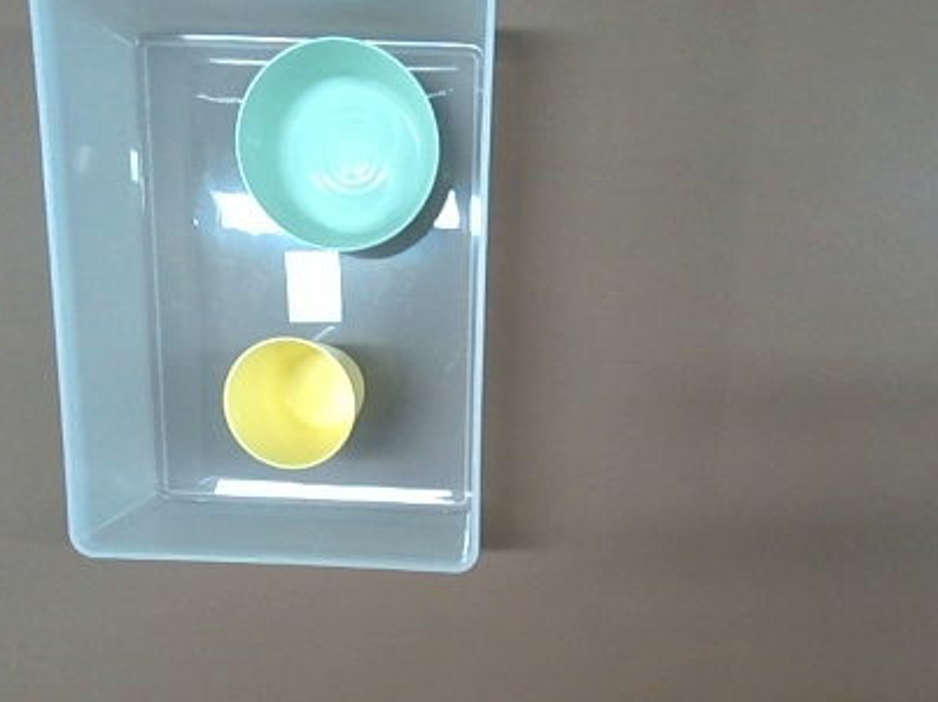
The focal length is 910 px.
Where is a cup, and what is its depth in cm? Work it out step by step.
Pixel: (290, 397)
Endpoints: (228, 382), (354, 424)
Size in pixels = sqrt((354 - 228)**2 + (424 - 382)**2) = 133 px
True size ~ 8.5 cm
Depth = focal length * true size / size in pixels = 910 * 8.5 / 133 = 58.2 cm
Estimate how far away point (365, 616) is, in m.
0.64
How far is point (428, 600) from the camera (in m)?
0.64
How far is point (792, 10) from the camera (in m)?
0.55
